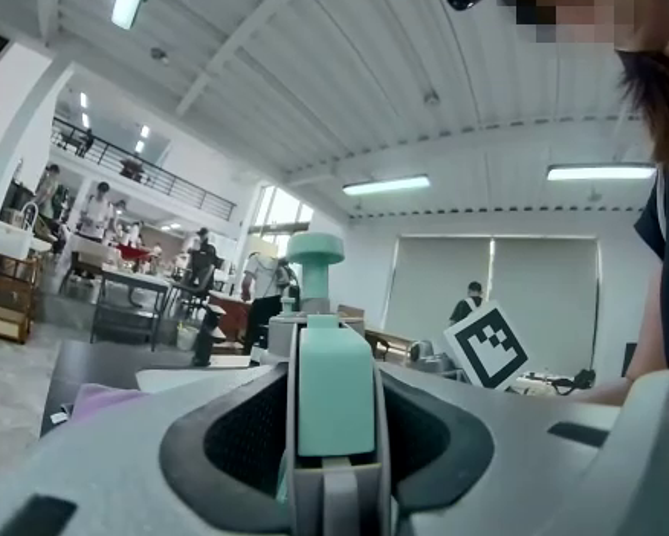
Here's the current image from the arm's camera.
> Find the distance between the surface at (345, 214) and the camera. (Unit: meters)
roughly 4.96 meters
> Camera-to-surface at (234, 119) range in meters?
roughly 2.43 meters
> What depth does the camera see the surface at (255, 84) at in meters?
roughly 1.84 meters
